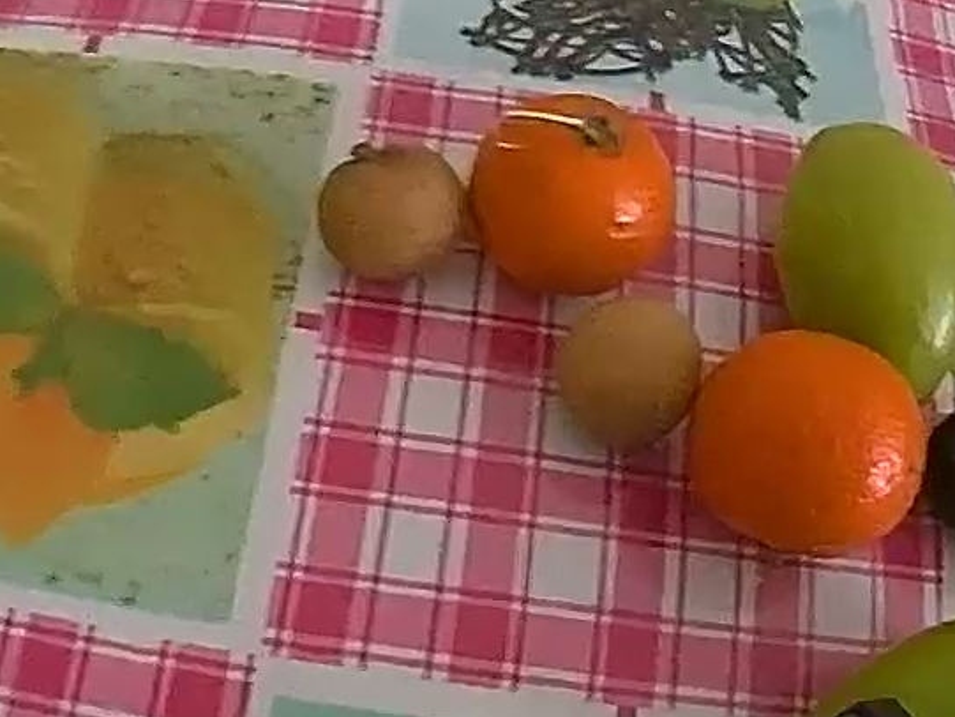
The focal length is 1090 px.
Input: Edge to edge, how wide is the small brown fruit seen at (x=391, y=211)? Answer in inches. Reply in plain English.
Output: That'd be about 1.0 inches.
Input: What distance is the small brown fruit seen at (x=391, y=211) from the camera at? Answer in inches. Reply in plain English.
Output: 7.3 inches or so.
Input: how far apart the small brown fruit seen at (x=391, y=211) and the large orange seen at (x=802, y=424)
Answer in inches. Reply in plain English.
Output: It comes to 3.0 inches.
